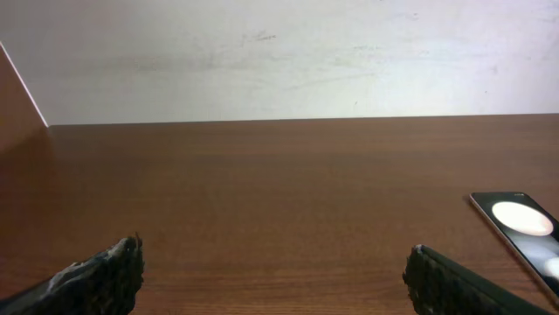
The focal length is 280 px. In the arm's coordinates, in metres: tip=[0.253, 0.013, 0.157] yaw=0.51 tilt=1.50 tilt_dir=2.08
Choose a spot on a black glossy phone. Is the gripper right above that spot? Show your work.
Black glossy phone: at (527, 227)
Spot straight below the gripper: below the image
Offset right in the image ≈ 0.274 m
Offset up in the image ≈ 0.172 m
Image right, in the arm's axes = (cos(yaw), sin(yaw)) = (cos(0.51), sin(0.51)) = (0.873, 0.488)
Image up, in the arm's axes = (-sin(yaw), cos(yaw)) = (-0.488, 0.873)
Move = offset right × image right + offset up × image up = 0.274 × (0.873, 0.488) + 0.172 × (-0.488, 0.873) = (0.155, 0.284) m
Goal = tip + move = (0.253, 0.013) + (0.155, 0.284) = (0.408, 0.297) m
Distance to move = √(0.155² + 0.284²) = 0.324 m
Lined up (within 0.02 m)? 0.324 ≥ 0.02, so no
